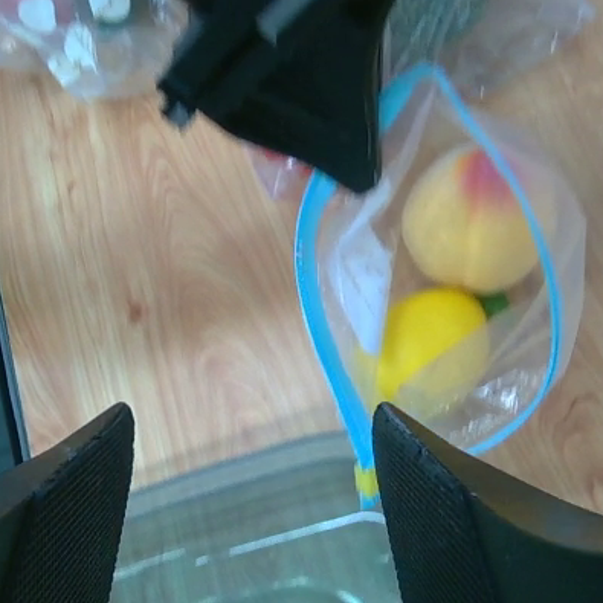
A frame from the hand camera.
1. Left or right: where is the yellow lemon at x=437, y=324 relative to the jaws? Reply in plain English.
In this image, the yellow lemon at x=437, y=324 sits on the gripper's right.
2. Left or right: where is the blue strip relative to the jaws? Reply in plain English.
In this image, the blue strip sits on the gripper's right.
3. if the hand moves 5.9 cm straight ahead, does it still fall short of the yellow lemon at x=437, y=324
Yes
